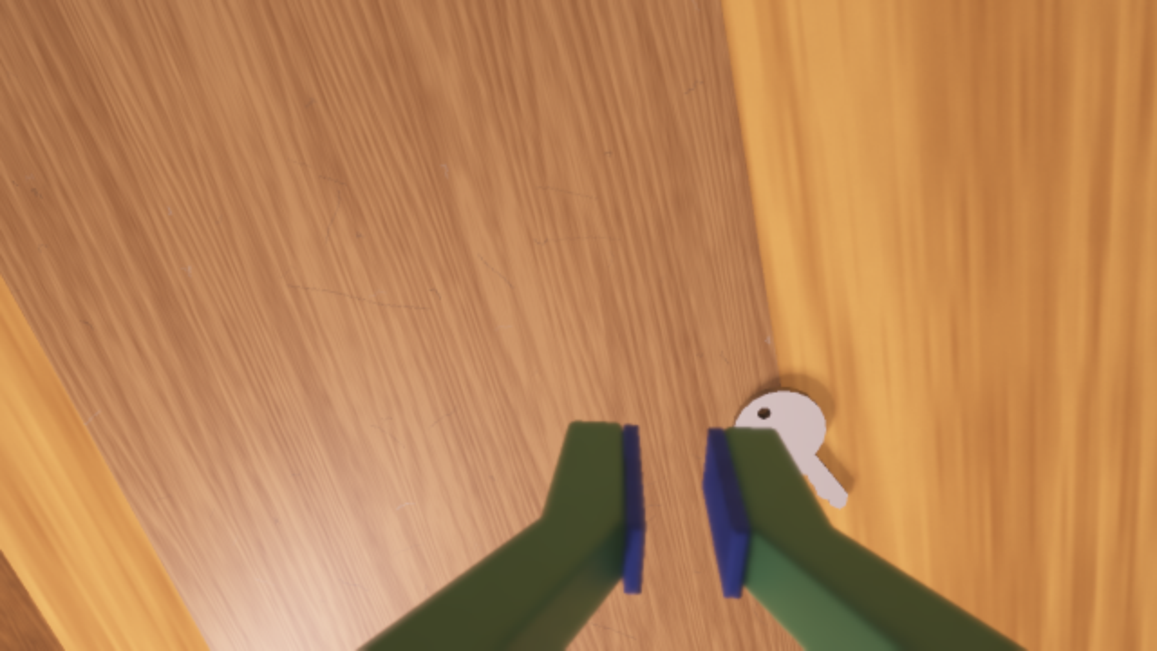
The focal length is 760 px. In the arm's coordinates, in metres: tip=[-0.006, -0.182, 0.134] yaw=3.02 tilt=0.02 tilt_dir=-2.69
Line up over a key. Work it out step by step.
Key: at (798, 434)
Spot straight below the gripper: (628, 216)
Offset right in the picture ≈ 0.054 m
Offset up in the picture ≈ -0.065 m
Picture right, in the arm's axes = (cos(yaw), sin(yaw)) = (cos(3.02), sin(3.02)) = (-0.993, 0.121)
Picture up, in the arm's axes = (-sin(yaw), cos(yaw)) = (-0.121, -0.993)
Move = offset right · picture right + offset up · picture up = 0.054 · (-0.993, 0.121) + (-0.065) · (-0.121, -0.993) = (-0.046, 0.071) m
Target = tip + move = (-0.006, -0.182) + (-0.046, 0.071) = (-0.052, -0.111) m
Distance to move = √((-0.046)² + 0.071²) = 0.085 m
Lined up before the move (within 0.02 m)? 0.085 ≥ 0.02, so no
